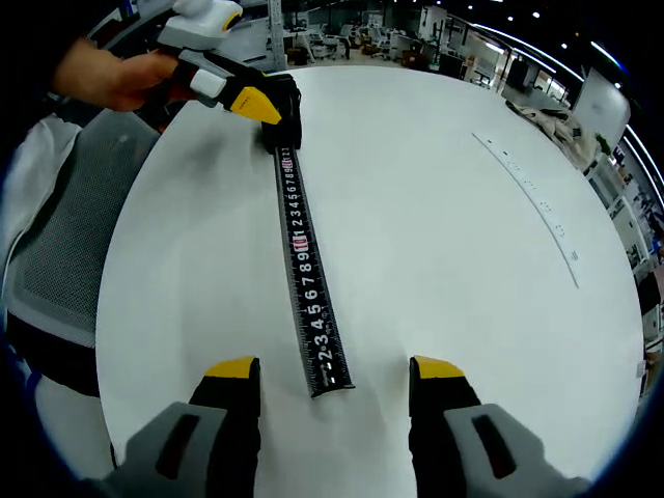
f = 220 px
**Question:** Along the viewing direction, how far away is the spot at pixel (202, 367)? No need to be exact.
**Answer:** ~12 cm

**Question:** Along the viewing direction, how far away is the spot at pixel (503, 284)? No need to be exact.
**Answer:** ~15 cm

**Question:** Along the viewing direction, how far away is the spot at pixel (249, 142)? No need to be exact.
**Answer:** ~25 cm

**Question:** Along the viewing direction, how far away is the spot at pixel (324, 372)? No need to be exact.
**Answer:** ~11 cm

**Question:** Along the viewing direction, how far away is the spot at pixel (344, 213)? No need to be exact.
**Answer:** ~19 cm

